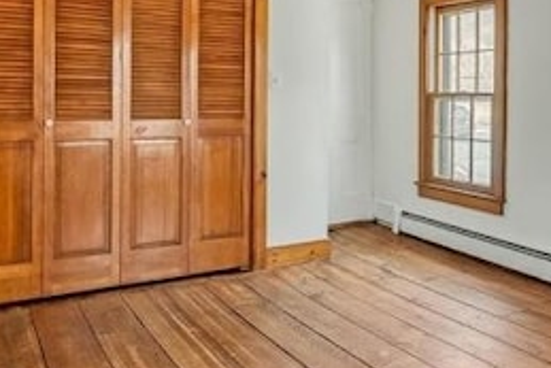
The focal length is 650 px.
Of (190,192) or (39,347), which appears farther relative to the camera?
(190,192)

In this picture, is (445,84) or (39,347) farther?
(445,84)

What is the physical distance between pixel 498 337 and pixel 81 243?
93.5 inches

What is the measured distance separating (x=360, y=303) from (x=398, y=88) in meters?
2.33

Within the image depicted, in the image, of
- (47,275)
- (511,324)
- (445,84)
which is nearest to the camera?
(511,324)

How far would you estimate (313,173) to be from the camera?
15.1 ft

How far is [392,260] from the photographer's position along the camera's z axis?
180 inches

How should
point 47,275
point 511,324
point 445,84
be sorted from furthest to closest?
point 445,84 > point 47,275 > point 511,324

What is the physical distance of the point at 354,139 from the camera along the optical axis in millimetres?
5765

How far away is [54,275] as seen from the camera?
3.96 meters

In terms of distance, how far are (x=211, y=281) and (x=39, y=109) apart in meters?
1.42

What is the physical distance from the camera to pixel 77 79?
152 inches

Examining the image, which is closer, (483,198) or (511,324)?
(511,324)

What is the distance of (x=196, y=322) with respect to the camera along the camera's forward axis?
3545mm

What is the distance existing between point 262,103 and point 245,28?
503mm

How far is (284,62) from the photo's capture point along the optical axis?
441cm

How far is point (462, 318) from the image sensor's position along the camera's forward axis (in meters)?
3.40

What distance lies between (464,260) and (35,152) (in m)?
2.85

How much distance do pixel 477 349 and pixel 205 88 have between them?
2.29 m

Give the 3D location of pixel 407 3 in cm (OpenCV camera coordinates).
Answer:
(111, -152, 522)

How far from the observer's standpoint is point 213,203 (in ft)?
14.2

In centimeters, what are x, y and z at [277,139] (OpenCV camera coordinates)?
(3, -31, 445)

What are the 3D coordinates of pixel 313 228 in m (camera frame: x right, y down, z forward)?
(0.29, 0.30, 4.63)
